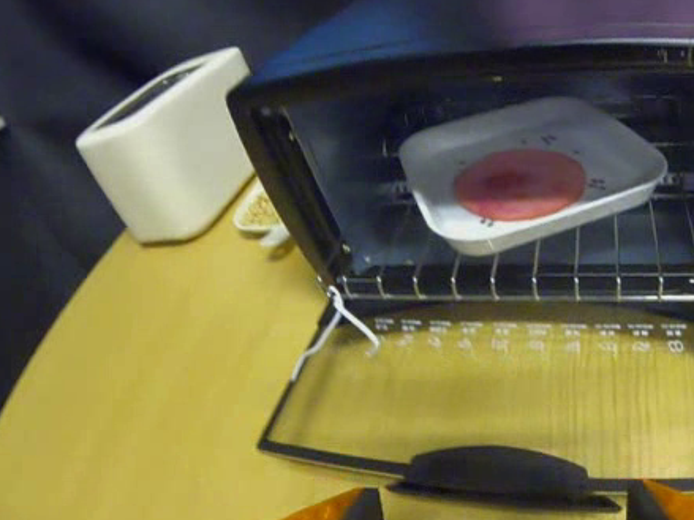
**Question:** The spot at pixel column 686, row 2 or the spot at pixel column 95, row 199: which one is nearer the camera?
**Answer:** spot at pixel column 686, row 2

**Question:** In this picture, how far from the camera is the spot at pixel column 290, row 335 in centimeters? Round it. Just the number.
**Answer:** 37

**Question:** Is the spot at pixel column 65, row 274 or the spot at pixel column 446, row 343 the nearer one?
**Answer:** spot at pixel column 446, row 343

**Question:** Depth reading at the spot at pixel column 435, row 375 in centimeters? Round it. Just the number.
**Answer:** 30

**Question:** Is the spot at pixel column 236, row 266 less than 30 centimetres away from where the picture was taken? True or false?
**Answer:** False.

